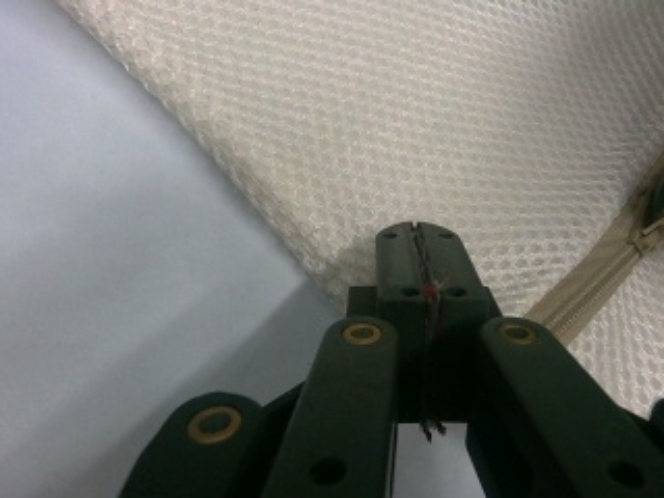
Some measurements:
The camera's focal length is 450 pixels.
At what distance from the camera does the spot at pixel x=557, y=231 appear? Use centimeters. 11.5 centimeters
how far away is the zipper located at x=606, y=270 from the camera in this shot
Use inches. 4.3 inches
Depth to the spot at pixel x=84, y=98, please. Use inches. 4.6 inches
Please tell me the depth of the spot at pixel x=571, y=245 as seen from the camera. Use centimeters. 11.1 centimeters
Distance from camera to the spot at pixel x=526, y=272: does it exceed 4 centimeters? yes
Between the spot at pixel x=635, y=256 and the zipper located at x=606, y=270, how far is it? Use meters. 0.019 meters
